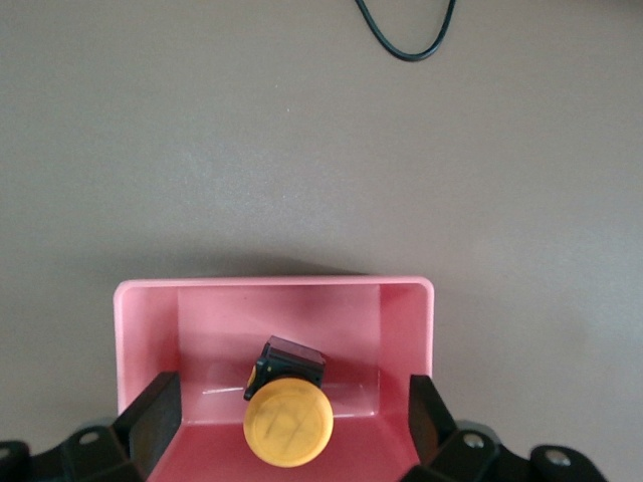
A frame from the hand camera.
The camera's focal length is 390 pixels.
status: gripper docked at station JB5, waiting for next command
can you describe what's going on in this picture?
a pink bin sits on a plain grey surface, with a round yellow piece and a small dark block inside it. two black gripper fingers reach in from the bottom corners. a bit of dark cable loops in at the top.
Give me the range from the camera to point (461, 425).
roughly 265mm
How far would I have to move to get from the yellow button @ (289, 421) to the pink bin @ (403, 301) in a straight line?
roughly 87mm
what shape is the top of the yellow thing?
round, like a disc
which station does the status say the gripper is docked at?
station JB5
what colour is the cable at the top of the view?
it's a dark colour, close to black.
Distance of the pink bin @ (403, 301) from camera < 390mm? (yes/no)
yes
